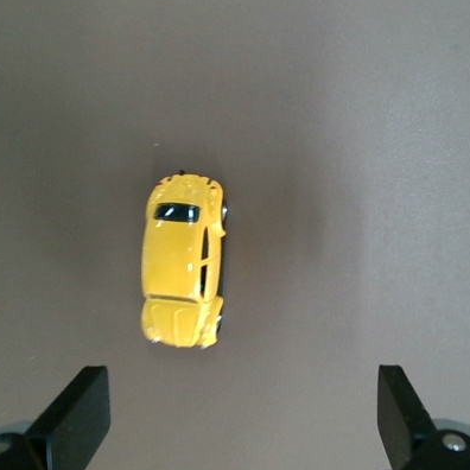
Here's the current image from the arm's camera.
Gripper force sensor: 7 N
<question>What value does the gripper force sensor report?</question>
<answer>It reports 7 N.</answer>
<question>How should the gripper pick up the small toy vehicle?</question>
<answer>It should close gently on the two long sides of the toy so that it does not roll away or get scratched.</answer>
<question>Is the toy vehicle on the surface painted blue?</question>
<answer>No, the toy vehicle is yellow.</answer>
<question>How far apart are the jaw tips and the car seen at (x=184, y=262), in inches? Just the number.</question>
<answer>4.0</answer>
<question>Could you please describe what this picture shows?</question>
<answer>The picture shows a yellow toy car on a plain grey surface, with two black gripper fingers visible at the lower corners.</answer>
